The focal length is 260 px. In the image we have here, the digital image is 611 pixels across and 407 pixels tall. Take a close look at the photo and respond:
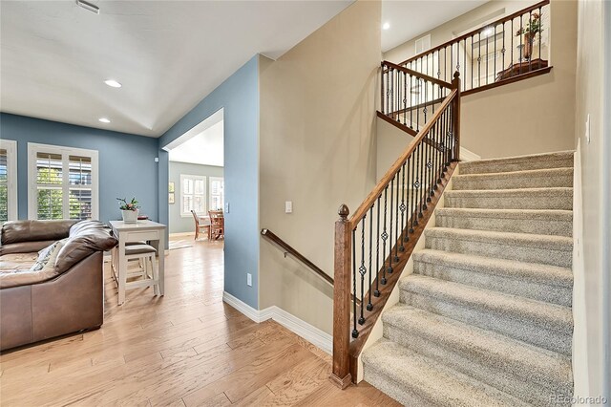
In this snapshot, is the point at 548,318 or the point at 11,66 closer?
the point at 548,318

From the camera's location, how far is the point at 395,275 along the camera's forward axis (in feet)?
6.46

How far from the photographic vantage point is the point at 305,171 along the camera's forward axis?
2.97 m

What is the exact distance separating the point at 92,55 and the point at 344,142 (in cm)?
283

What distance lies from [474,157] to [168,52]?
4.11 m

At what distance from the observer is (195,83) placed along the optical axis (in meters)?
3.11

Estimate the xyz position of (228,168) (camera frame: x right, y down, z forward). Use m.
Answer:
(-0.90, -0.41, 3.01)

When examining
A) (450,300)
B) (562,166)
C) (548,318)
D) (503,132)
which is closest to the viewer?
(548,318)

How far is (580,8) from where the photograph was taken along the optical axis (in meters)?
2.06

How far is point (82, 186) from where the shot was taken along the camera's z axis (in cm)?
489

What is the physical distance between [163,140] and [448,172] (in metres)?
5.32

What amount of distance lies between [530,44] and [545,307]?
3794mm

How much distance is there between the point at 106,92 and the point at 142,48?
1.45 meters

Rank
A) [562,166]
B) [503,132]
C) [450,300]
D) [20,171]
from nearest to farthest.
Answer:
[450,300], [562,166], [503,132], [20,171]

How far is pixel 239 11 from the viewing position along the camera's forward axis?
6.33ft

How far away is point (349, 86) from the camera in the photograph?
3.63 meters

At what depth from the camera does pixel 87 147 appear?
16.1ft

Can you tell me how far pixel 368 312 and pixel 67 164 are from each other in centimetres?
584

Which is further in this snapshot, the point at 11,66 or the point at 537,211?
the point at 11,66

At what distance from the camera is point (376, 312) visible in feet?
5.88

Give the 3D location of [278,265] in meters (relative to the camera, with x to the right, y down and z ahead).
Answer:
(-0.29, 0.66, 2.74)

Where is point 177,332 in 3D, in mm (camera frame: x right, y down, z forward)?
(-1177, 1186, 2352)

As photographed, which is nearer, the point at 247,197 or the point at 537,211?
the point at 537,211
